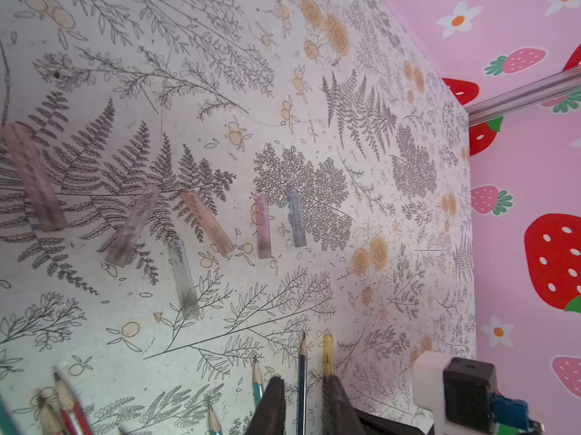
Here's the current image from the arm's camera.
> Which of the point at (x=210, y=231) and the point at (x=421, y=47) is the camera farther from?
the point at (x=421, y=47)
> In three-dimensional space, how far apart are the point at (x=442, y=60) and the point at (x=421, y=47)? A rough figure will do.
6 centimetres
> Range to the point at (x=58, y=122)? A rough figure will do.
14 centimetres
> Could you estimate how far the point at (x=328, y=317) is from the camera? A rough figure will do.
25 centimetres
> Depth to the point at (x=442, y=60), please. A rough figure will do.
51 centimetres
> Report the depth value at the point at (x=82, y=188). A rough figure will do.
15 centimetres
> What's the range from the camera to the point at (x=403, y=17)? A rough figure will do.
43 centimetres
